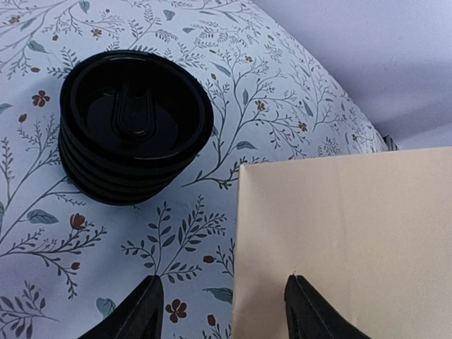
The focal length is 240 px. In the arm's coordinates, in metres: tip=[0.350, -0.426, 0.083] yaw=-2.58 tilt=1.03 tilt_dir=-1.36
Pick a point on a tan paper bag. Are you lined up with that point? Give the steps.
Tan paper bag: at (376, 257)
Where the gripper would land if it went straight down: (168, 285)
Error right in the image ≈ 0.046 m
Error up in the image ≈ 0.006 m
Image right, in the arm's axes = (cos(yaw), sin(yaw)) = (cos(-2.58), sin(-2.58)) = (-0.846, -0.533)
Image up, in the arm's axes = (-sin(yaw), cos(yaw)) = (0.533, -0.846)
Move = error right × image right + error up × image up = 0.046 × (-0.846, -0.533) + 0.006 × (0.533, -0.846) = (-0.036, -0.030) m
Goal = tip + move = (0.350, -0.426) + (-0.036, -0.030) = (0.314, -0.456) m
Length of the move = √((-0.036)² + (-0.030)²) = 0.047 m
Lined up (within 0.02 m)? 0.047 ≥ 0.02, so no
